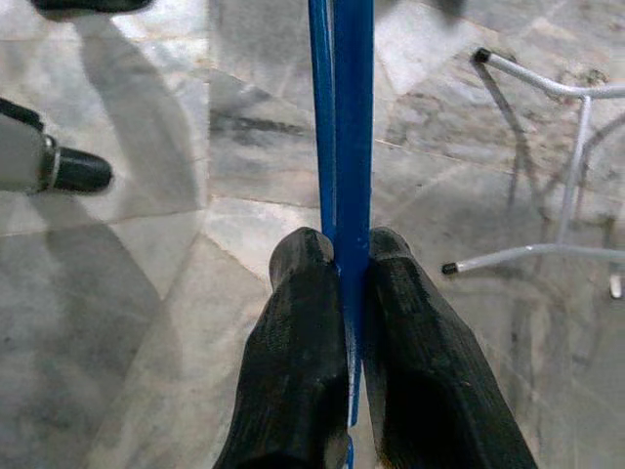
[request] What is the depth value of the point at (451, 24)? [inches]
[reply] approx. 34.6 inches
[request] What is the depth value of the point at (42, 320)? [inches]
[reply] approx. 28.0 inches
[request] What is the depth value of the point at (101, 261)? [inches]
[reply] approx. 28.5 inches
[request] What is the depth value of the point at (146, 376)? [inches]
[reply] approx. 30.5 inches
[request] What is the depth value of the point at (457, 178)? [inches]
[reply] approx. 36.0 inches
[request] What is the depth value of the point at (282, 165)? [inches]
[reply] approx. 31.2 inches
